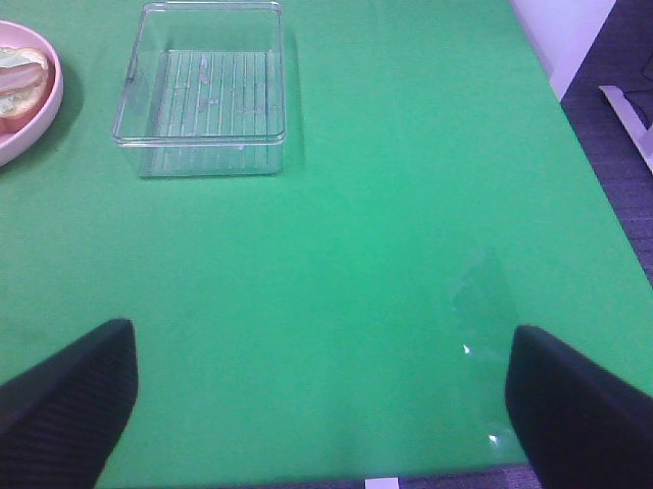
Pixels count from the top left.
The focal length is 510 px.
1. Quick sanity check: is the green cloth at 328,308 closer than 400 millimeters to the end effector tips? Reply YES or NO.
YES
